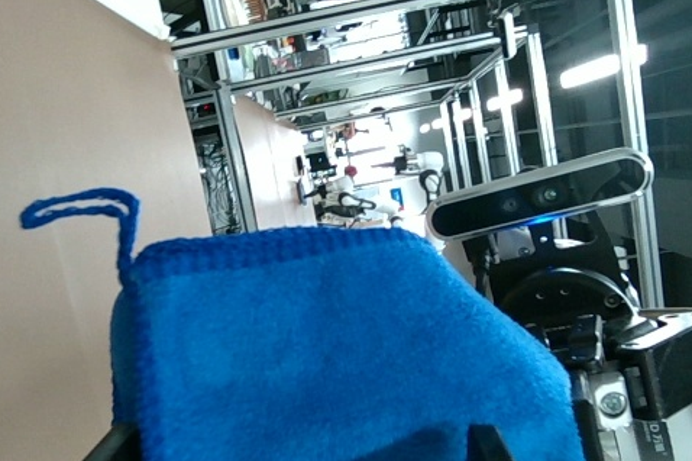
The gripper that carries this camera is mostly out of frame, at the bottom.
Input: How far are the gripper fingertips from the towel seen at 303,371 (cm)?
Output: 2.5
